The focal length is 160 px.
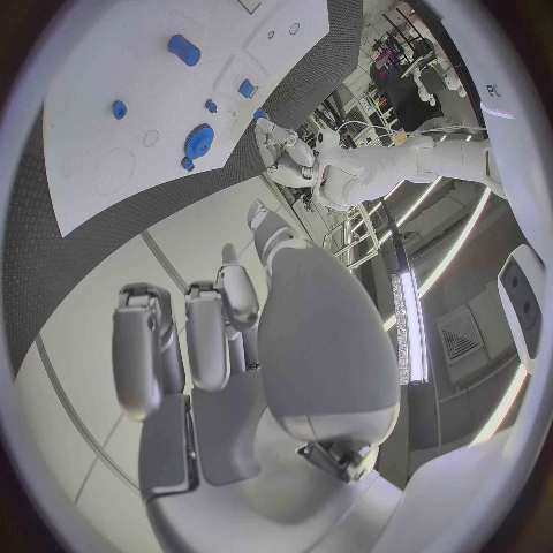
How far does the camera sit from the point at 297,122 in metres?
0.510

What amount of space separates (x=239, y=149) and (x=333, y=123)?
0.568 m

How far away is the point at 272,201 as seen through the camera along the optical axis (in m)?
1.426

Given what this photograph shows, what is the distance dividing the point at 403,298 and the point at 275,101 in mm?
698

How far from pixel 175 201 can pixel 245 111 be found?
243 mm

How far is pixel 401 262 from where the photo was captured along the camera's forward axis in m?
0.529

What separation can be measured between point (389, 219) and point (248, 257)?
40.62 inches

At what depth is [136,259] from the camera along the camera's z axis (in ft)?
2.537

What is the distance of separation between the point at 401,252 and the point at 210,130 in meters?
0.766

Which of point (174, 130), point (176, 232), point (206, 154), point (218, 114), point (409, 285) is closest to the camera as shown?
point (174, 130)

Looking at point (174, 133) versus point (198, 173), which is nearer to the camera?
point (174, 133)

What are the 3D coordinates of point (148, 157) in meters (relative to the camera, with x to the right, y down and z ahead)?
(-0.188, -0.147, 0.167)

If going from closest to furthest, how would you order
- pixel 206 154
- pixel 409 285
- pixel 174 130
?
pixel 174 130, pixel 206 154, pixel 409 285

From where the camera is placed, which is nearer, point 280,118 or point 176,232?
point 280,118

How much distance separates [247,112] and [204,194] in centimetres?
24.9

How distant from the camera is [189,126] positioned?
190 millimetres

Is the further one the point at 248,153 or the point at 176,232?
the point at 176,232

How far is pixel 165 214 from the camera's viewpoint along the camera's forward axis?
34.2cm

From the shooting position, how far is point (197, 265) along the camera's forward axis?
1070 mm

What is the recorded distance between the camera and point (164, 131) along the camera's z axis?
0.519 feet

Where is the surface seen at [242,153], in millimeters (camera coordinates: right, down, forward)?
(-89, -311, 428)

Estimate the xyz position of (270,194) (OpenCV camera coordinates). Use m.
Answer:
(-0.005, -0.637, 1.416)

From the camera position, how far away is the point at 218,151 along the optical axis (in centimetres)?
31.9
